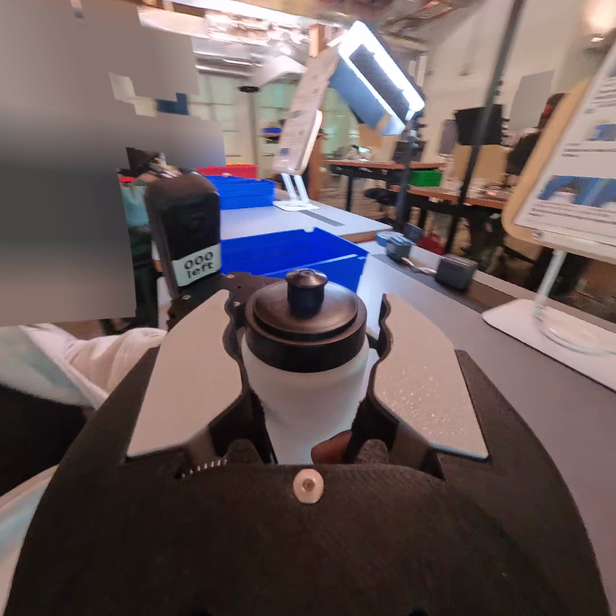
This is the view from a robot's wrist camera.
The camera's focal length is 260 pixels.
From the surface at (337, 433), how far is the sign stand at pixel (550, 333)? Answer in a sentence.
Answer:
The distance from the surface at (337, 433) to the sign stand at pixel (550, 333) is 49.1 cm.
What's farther from the viewpoint: the pale sleeve at pixel (83, 353) or the surface at (580, 411)? Answer in a sentence.
Answer:
Of the pale sleeve at pixel (83, 353) and the surface at (580, 411), the one sitting further away is the surface at (580, 411).
How far away from the viewer does the sign stand at pixel (550, 333) sit? Answer in a sentence.
Answer:
From where the picture was taken, the sign stand at pixel (550, 333) is about 43.9 cm away.
What's the distance from my viewpoint to the surface at (604, 269)? Answer in a sentence.
Answer:
The estimated depth of the surface at (604, 269) from the camera is 194.1 cm.
